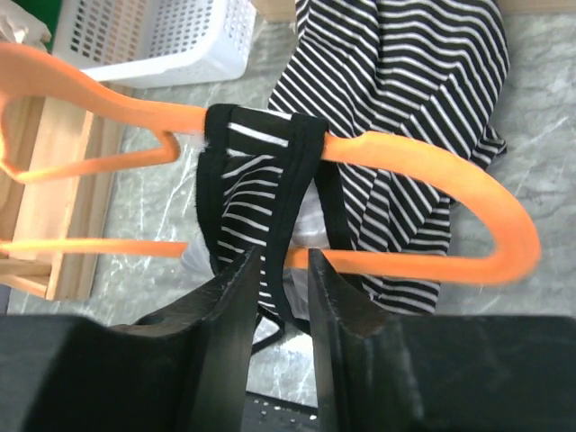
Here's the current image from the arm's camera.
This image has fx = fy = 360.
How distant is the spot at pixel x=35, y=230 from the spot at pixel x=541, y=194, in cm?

Measured in 3D, the distance from the spot at pixel x=541, y=194 to the spot at pixel x=35, y=230 is 68.4 cm.

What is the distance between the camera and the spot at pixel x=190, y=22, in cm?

Along the camera's viewing axis, the spot at pixel x=190, y=22 is 48.5 cm out.

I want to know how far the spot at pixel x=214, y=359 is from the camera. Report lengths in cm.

Along the camera's viewing axis, the spot at pixel x=214, y=359 is 7.2 cm out.

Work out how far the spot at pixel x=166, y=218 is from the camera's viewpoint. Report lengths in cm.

The z-distance from the camera to the spot at pixel x=166, y=218 is 45.6 cm.

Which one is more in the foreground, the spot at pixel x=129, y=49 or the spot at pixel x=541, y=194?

Of the spot at pixel x=541, y=194 and the spot at pixel x=129, y=49, the one nearer the lens is the spot at pixel x=541, y=194.

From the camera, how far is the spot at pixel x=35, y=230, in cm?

Seen from the camera, the spot at pixel x=35, y=230 lies at a depth of 56.8 cm.

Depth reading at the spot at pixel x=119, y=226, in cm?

The distance between the lens and the spot at pixel x=119, y=226 is 49.2 cm.

